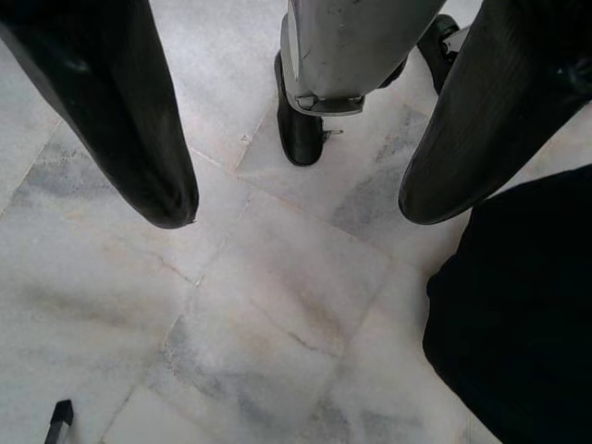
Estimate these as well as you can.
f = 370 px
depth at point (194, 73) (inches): 23.4
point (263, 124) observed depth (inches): 24.0
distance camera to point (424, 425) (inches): 26.0
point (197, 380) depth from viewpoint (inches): 24.2
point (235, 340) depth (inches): 24.4
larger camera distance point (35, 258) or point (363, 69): point (35, 258)
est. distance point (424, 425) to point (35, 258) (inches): 28.3
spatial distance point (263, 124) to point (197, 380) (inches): 17.3
